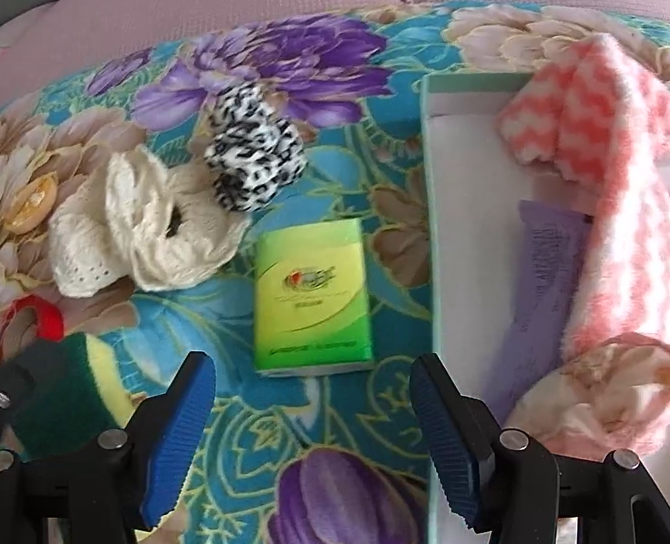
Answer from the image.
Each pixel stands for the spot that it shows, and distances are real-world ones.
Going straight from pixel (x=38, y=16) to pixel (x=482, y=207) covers 43.0 inches.
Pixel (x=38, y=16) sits 25.5 inches from the camera.
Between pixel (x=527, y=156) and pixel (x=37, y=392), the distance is 9.4 inches.
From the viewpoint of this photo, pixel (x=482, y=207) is 7.4 inches away.
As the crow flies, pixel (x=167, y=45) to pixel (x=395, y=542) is 16.7 inches.
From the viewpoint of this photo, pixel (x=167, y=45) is 12.9 inches away.
